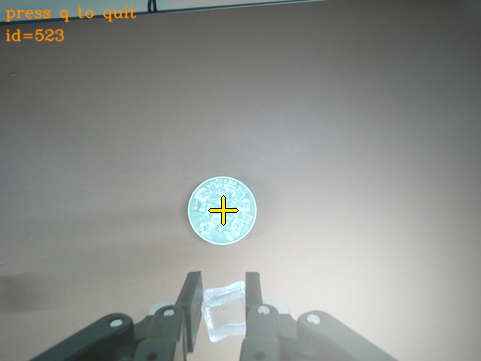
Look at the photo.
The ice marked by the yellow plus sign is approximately 11 cm in width.
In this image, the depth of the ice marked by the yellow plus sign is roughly 59 cm.
